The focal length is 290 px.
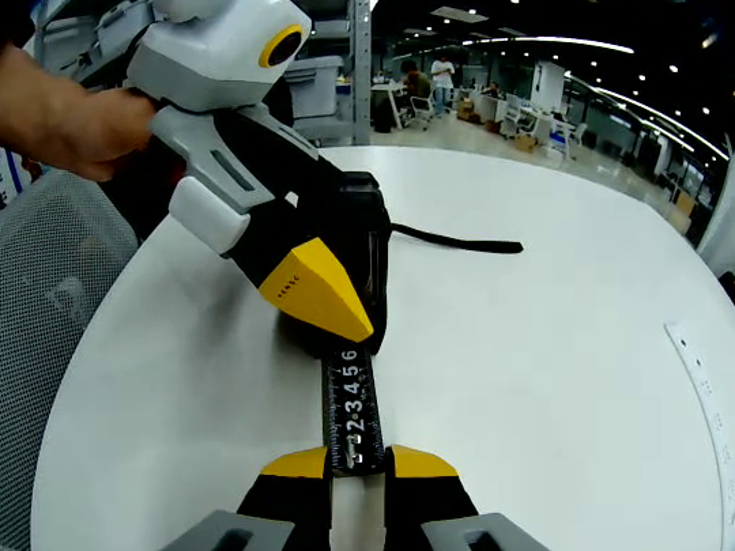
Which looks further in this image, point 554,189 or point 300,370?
point 554,189

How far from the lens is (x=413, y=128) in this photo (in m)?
3.973

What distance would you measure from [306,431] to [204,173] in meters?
0.130

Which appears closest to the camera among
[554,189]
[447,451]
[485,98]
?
[447,451]

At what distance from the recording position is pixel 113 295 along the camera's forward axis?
0.203 m

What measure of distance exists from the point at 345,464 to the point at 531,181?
0.512 m

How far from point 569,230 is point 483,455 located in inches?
12.55

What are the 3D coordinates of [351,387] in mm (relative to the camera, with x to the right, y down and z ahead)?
(-7, 51, 124)

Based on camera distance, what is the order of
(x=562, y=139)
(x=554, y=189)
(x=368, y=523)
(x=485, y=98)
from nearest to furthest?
1. (x=368, y=523)
2. (x=554, y=189)
3. (x=562, y=139)
4. (x=485, y=98)

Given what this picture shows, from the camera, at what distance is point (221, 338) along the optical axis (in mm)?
174

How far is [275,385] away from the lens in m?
0.150

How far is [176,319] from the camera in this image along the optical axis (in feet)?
0.607

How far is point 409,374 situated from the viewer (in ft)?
0.517

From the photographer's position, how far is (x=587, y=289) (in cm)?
22.3

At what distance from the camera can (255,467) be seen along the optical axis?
112mm

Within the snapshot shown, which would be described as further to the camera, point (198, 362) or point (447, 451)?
point (198, 362)

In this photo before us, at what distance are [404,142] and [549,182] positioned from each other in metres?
3.295

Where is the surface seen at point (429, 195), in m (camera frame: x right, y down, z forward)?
(0.076, -0.100, 0.341)

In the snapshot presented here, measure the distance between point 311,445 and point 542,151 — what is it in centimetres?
483.5

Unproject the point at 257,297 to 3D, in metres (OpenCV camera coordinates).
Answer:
(-0.082, 0.015, 0.204)

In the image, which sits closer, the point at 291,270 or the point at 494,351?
the point at 291,270

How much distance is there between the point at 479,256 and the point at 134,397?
0.297 m

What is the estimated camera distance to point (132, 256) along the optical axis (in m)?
0.261
